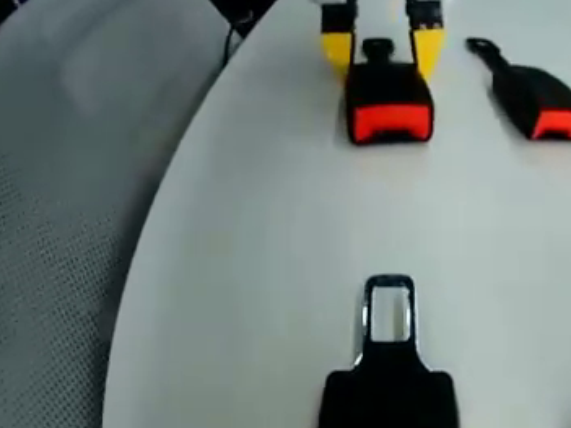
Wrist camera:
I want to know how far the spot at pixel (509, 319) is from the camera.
0.121 m.
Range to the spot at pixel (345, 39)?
0.212 m.
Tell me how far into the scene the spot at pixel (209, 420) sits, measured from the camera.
0.130 m.
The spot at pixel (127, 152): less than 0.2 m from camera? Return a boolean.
False
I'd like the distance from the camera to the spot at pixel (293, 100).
0.253 m.
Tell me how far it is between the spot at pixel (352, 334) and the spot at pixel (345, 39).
0.187 m.
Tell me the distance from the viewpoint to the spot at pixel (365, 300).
0.144 m.
